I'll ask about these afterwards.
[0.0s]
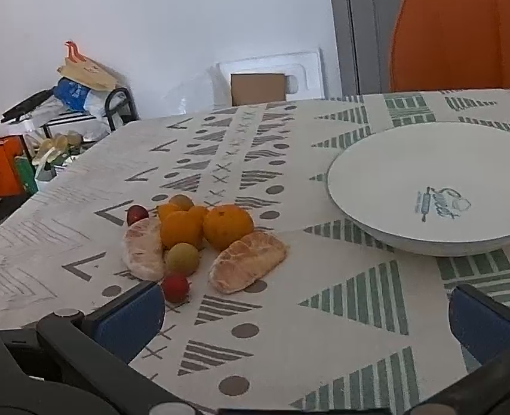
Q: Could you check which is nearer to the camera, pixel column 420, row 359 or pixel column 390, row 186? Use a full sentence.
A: Comparing how far pixel column 420, row 359 and pixel column 390, row 186 are from the camera, the nearer is pixel column 420, row 359.
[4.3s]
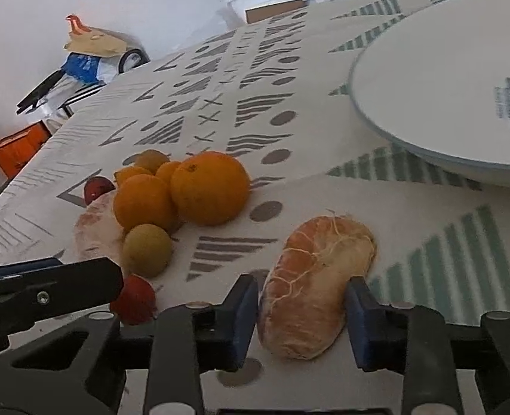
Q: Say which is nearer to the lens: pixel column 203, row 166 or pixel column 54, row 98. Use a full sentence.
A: Looking at pixel column 203, row 166 and pixel column 54, row 98, what sits nearer the lens is pixel column 203, row 166.
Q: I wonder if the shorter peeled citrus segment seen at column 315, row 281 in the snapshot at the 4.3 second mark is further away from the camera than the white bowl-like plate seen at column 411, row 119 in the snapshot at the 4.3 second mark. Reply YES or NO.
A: NO.
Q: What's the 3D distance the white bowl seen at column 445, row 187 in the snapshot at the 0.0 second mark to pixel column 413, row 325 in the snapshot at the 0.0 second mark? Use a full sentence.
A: The actual distance between the white bowl seen at column 445, row 187 in the snapshot at the 0.0 second mark and pixel column 413, row 325 in the snapshot at the 0.0 second mark is close to 6.7 in.
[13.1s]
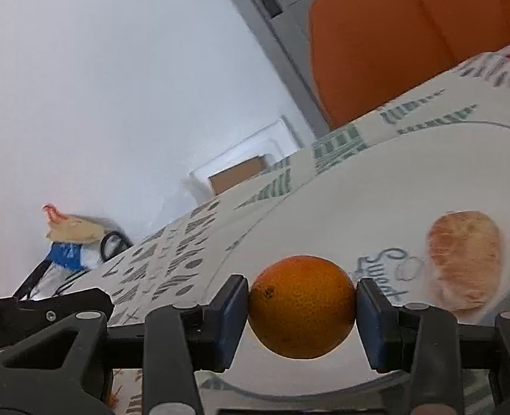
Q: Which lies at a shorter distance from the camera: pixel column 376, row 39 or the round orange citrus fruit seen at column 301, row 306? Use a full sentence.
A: In the depth comparison of pixel column 376, row 39 and the round orange citrus fruit seen at column 301, row 306, the closer one is the round orange citrus fruit seen at column 301, row 306.
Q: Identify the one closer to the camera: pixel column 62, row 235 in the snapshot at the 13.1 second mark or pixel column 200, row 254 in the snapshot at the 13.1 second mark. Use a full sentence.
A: In the depth comparison of pixel column 62, row 235 in the snapshot at the 13.1 second mark and pixel column 200, row 254 in the snapshot at the 13.1 second mark, the closer one is pixel column 200, row 254 in the snapshot at the 13.1 second mark.
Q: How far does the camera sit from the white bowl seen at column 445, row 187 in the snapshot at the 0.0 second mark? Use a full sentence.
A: The depth of the white bowl seen at column 445, row 187 in the snapshot at the 0.0 second mark is 15.4 in.
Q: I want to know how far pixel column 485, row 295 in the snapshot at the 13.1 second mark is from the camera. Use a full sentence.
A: The distance between the lens and pixel column 485, row 295 in the snapshot at the 13.1 second mark is 6.7 in.
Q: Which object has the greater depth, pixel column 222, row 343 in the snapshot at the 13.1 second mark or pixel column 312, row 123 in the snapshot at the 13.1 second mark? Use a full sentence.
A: Between pixel column 222, row 343 in the snapshot at the 13.1 second mark and pixel column 312, row 123 in the snapshot at the 13.1 second mark, the object deeper in the scene is pixel column 312, row 123 in the snapshot at the 13.1 second mark.
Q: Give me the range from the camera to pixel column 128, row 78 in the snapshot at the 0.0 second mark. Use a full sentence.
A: The distance from the camera to pixel column 128, row 78 in the snapshot at the 0.0 second mark comes out to 80.3 in.
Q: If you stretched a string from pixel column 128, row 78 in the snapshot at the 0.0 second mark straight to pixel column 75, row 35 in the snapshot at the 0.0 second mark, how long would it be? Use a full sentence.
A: distance from pixel column 128, row 78 in the snapshot at the 0.0 second mark to pixel column 75, row 35 in the snapshot at the 0.0 second mark is roughly 14.1 in
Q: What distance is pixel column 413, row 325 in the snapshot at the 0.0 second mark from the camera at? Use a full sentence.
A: The camera depth at pixel column 413, row 325 in the snapshot at the 0.0 second mark is 10.7 in.
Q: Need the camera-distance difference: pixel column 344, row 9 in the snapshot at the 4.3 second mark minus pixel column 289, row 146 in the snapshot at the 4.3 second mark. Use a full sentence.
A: The difference in camera distance, pixel column 344, row 9 in the snapshot at the 4.3 second mark minus pixel column 289, row 146 in the snapshot at the 4.3 second mark, is 6.4 in.
